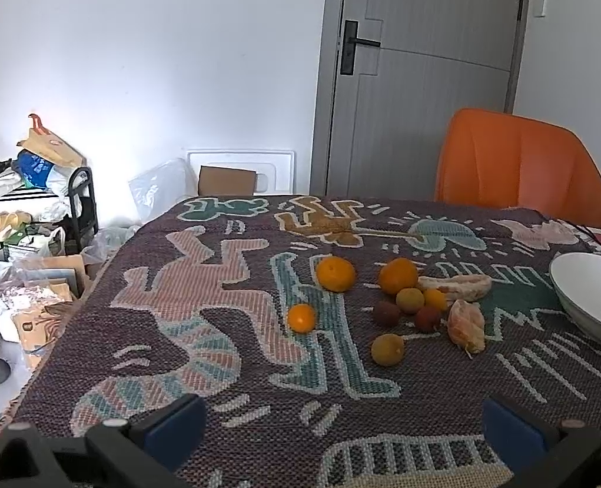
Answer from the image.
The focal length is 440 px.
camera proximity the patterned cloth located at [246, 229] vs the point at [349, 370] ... The point at [349, 370]
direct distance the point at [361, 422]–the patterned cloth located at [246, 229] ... 34 cm
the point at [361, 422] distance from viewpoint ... 27 cm
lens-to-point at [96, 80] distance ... 167 cm
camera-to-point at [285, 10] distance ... 161 cm
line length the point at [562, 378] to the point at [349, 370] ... 19 cm
